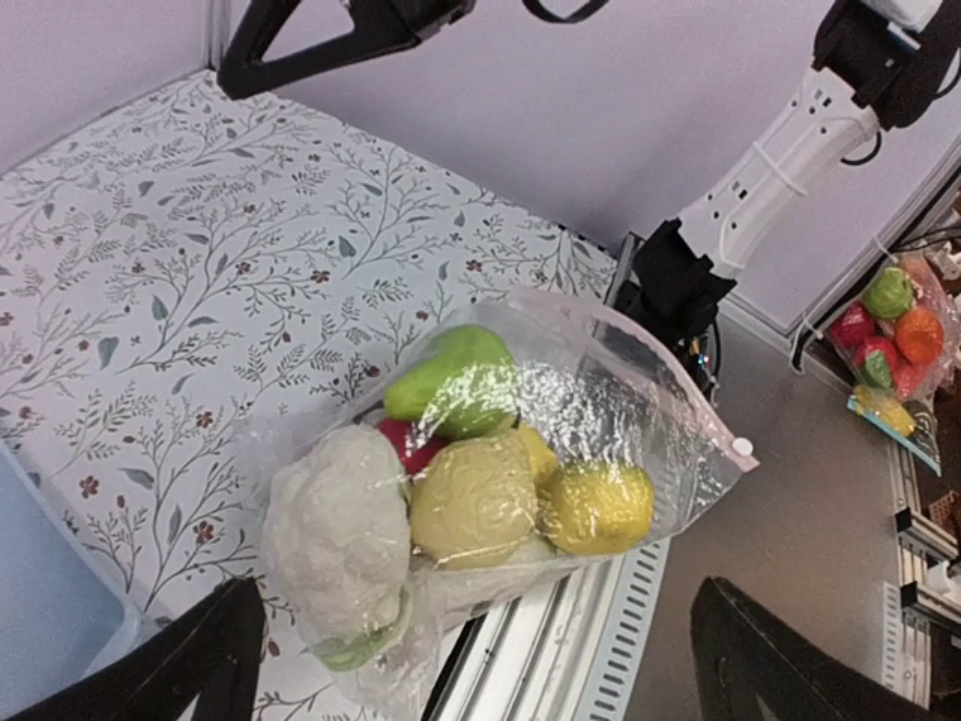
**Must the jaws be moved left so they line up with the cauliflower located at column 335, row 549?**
Yes

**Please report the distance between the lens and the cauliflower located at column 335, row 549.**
21.9 cm

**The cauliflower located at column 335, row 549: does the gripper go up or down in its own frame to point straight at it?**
Down

